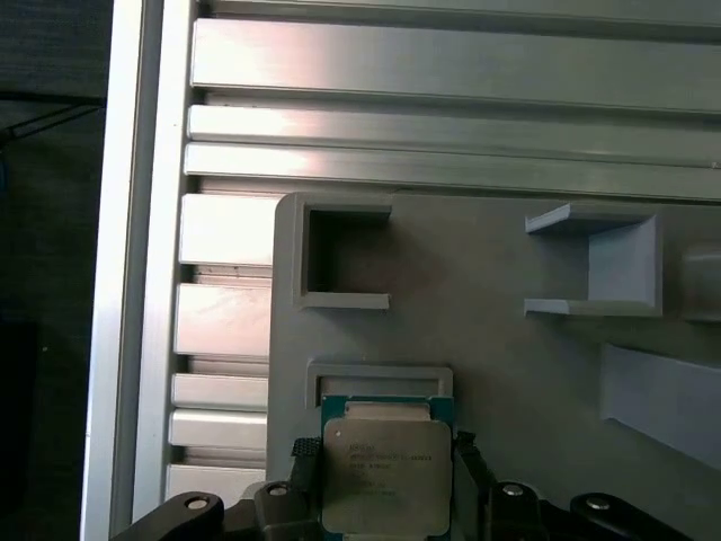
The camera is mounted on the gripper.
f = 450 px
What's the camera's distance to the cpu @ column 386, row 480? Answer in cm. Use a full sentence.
The cpu @ column 386, row 480 has a depth from the camera of 14.6 cm.
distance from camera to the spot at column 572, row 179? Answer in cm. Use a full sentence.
The distance between the lens and the spot at column 572, row 179 is 19.9 cm.
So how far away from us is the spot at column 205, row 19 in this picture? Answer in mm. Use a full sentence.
The distance between the lens and the spot at column 205, row 19 is 202 mm.
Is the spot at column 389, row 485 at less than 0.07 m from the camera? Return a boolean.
False
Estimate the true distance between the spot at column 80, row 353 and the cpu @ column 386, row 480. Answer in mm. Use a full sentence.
distance from the spot at column 80, row 353 to the cpu @ column 386, row 480 is roughly 1139 mm
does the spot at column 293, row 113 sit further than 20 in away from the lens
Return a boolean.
False
